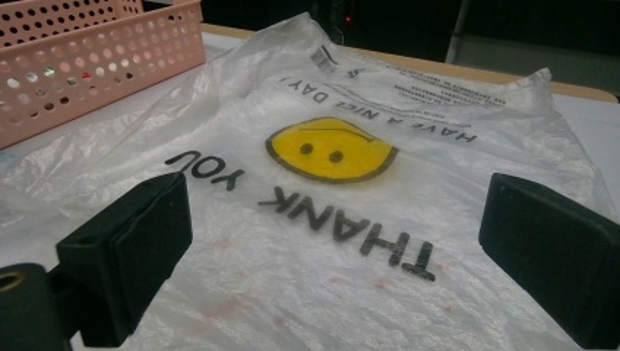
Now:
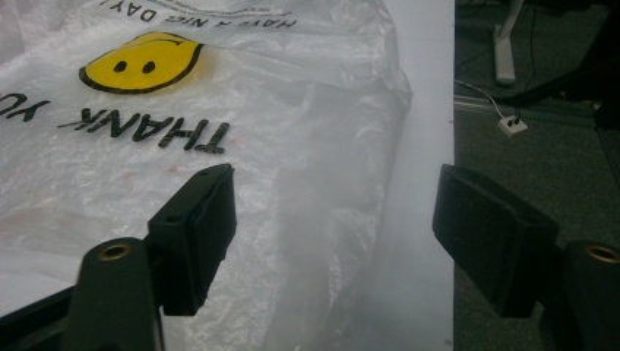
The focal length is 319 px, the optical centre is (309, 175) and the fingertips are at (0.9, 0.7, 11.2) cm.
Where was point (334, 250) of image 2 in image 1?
out of view
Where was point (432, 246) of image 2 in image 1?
out of view
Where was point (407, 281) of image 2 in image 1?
out of view
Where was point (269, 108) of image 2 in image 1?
[475, 238]
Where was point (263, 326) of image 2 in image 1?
out of view
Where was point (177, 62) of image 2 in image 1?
[368, 159]
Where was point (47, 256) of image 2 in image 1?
out of view
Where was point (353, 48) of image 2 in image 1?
[552, 185]
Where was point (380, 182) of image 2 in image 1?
out of view
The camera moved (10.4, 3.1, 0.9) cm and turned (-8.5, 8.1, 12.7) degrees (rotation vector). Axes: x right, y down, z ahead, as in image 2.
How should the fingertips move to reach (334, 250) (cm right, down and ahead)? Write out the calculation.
Match in image 1: out of view, so can't triangulate
Depth ≈ 14.0 cm
Right of the camera = (x - centre x) · depth / focal length = (334 - 309) · 14.0 / 319 = 1.1 cm
Down from the camera = (y - centre y) · depth / focal length = (250 - 175) · 14.0 / 319 = 3.3 cm
Offset = (right, down, depth) - fingertips = (1.1, 3.3, 14.0) - (0.9, 0.7, 11.2) = (0.2, 2.6, 2.8) cm
If I closed now, would that point be between the fingertips? no
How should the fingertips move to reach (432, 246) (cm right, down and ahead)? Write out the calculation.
Match in image 1: out of view, so can't triangulate
Depth ≈ 14.4 cm
Right of the camera = (x - centre x) · depth / focal length = (432 - 309) · 14.4 / 319 = 5.6 cm
Down from the camera = (y - centre y) · depth / focal length = (246 - 175) · 14.4 / 319 = 3.2 cm
Offset = (right, down, depth) - fingertips = (5.6, 3.2, 14.4) - (0.9, 0.7, 11.2) = (4.7, 2.5, 3.2) cm
If I closed now, would that point be between the fingertips? no
